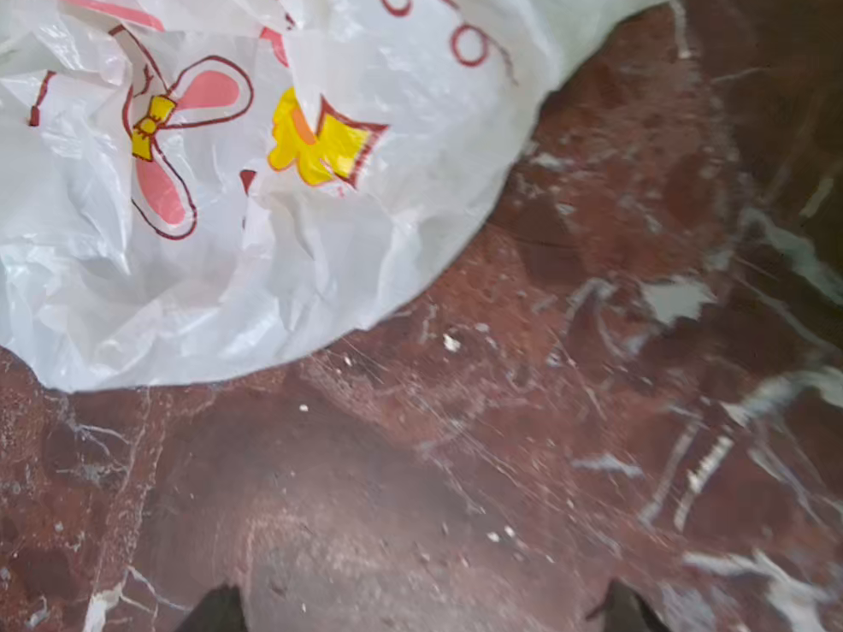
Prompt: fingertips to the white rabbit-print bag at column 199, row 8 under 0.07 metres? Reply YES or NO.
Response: NO

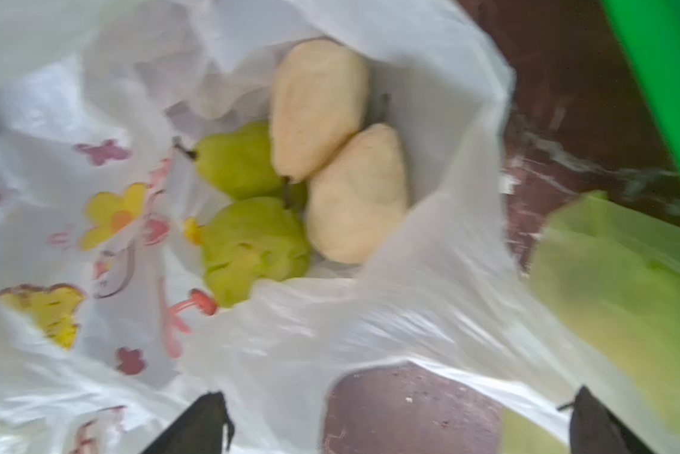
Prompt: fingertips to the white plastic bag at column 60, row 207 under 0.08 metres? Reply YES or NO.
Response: NO

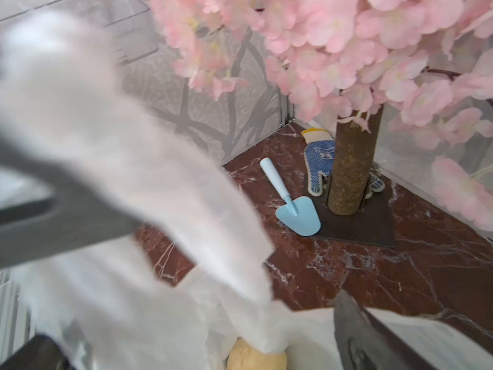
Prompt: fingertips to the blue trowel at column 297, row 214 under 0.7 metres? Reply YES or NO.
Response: YES

